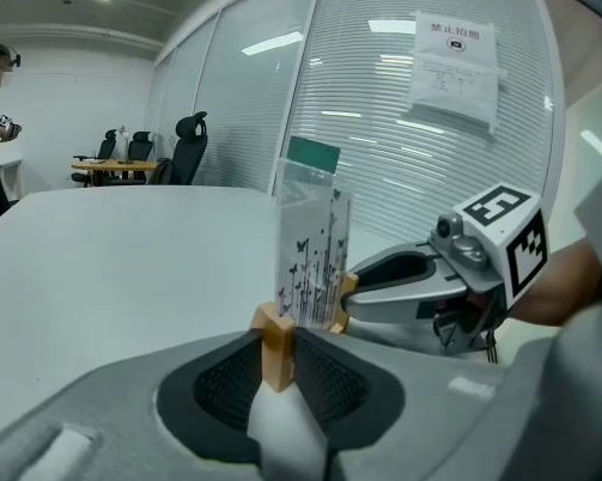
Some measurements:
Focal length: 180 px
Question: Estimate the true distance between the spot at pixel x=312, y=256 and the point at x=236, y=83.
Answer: 146.9 centimetres.

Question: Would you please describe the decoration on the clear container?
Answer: It has dark butterflies and thin plant-like stems printed on it.

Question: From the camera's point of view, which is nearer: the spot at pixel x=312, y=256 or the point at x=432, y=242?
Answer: The spot at pixel x=312, y=256.

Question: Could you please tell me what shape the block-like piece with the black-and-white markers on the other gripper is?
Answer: It is shaped roughly like a cube.

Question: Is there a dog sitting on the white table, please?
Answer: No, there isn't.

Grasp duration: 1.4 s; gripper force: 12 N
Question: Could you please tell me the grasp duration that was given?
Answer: 1.4 s

